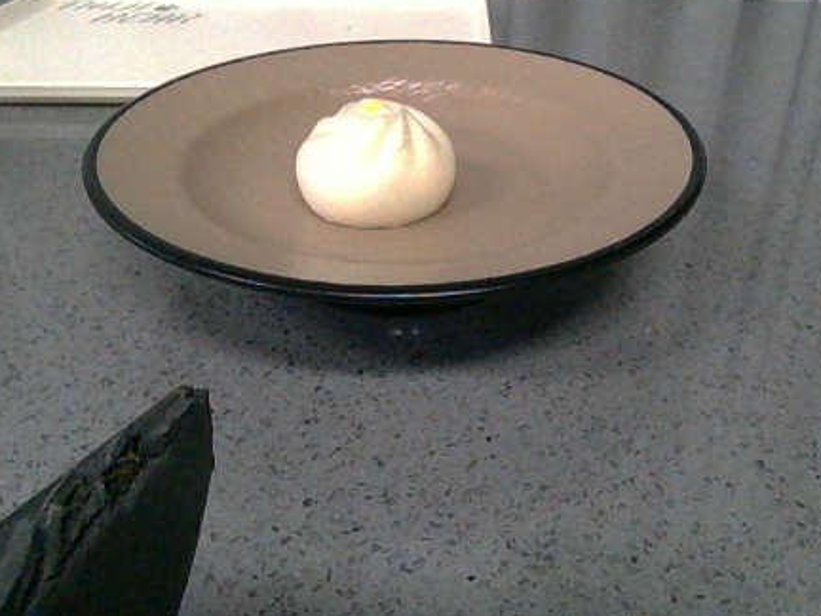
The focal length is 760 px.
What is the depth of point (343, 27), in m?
0.58
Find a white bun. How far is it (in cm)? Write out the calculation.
Position in the image: (377, 164)
Edge pixels: (295, 163), (455, 163)
Size in the image = 455 - 295 = 160 px
Real size ≈ 5.8 cm
Depth = focal length * real size / size in the image = 760 * 5.8 / 160 = 27.6 cm
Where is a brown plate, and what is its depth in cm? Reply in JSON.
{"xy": [553, 156], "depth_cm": 31.7}
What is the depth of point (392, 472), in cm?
20.0
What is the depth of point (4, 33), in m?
0.56
